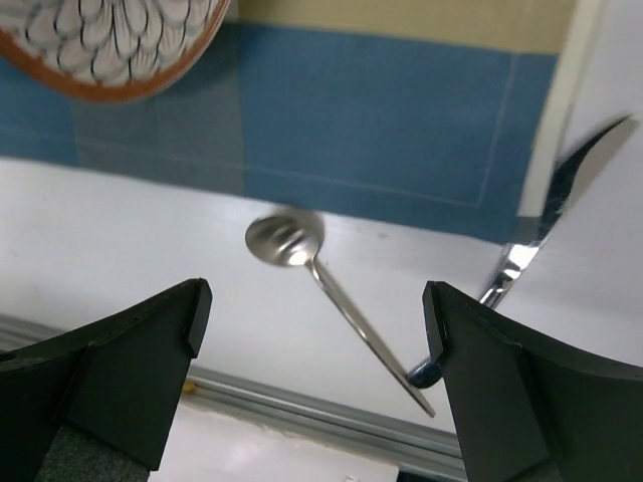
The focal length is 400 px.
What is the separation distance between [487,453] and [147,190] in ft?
0.930

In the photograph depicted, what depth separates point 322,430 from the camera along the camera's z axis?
14.20 inches

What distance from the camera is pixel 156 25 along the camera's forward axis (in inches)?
9.11

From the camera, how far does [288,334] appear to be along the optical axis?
322mm

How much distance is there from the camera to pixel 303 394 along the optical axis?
13.68 inches

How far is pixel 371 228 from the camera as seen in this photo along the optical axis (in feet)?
0.864

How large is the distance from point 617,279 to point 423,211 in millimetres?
123

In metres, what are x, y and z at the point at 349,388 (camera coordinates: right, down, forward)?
(0.016, 0.126, 0.330)

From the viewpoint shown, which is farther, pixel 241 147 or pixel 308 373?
pixel 308 373

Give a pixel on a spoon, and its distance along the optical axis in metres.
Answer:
(301,246), 0.275 metres

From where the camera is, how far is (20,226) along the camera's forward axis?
0.352 meters

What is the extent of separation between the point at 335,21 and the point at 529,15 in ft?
0.323

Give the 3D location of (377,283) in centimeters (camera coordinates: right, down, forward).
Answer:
(3.3, 3.2, 28.0)

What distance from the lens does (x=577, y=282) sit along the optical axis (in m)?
0.242

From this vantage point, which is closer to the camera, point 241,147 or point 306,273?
point 241,147

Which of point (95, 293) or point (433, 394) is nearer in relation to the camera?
point (433, 394)

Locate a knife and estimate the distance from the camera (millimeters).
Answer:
[548, 211], 227 millimeters

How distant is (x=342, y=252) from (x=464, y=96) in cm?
12.6

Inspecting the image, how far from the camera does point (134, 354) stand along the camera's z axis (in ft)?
0.323
